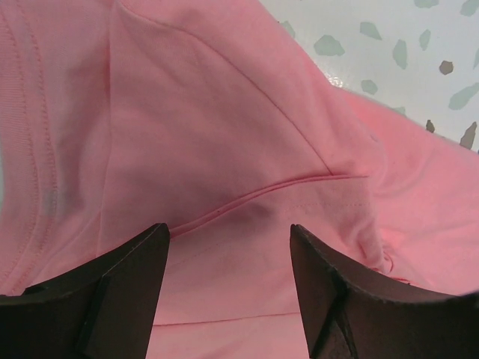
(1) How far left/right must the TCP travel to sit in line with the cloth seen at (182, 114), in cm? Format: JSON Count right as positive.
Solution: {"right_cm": -2.1}
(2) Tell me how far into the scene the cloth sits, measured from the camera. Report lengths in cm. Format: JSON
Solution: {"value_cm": 13.9}
